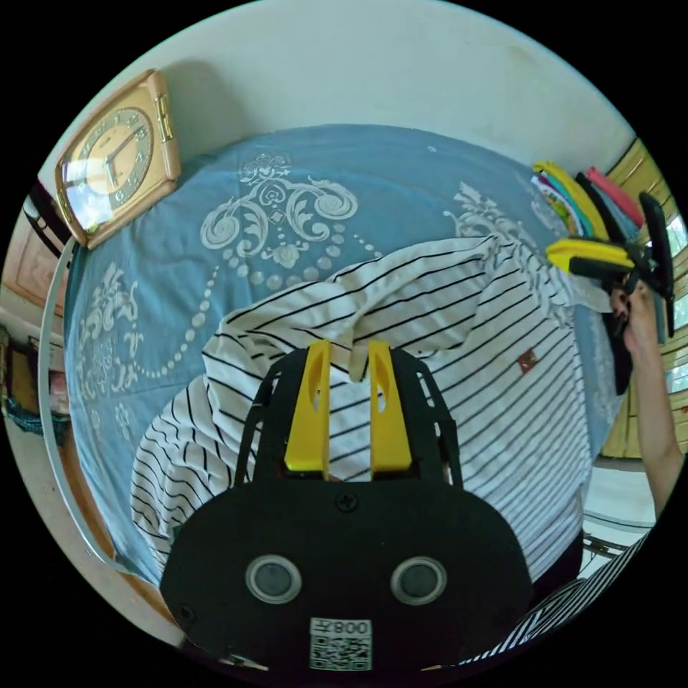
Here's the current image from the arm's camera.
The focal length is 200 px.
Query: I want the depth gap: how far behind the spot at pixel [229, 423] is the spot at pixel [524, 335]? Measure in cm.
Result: It's 6.7 cm farther away.
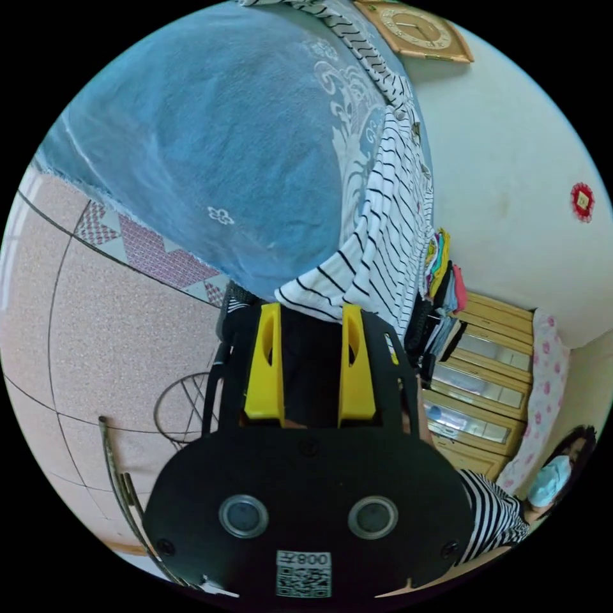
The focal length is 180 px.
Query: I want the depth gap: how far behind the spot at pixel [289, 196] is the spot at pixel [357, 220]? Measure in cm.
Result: It's 7.3 cm farther away.
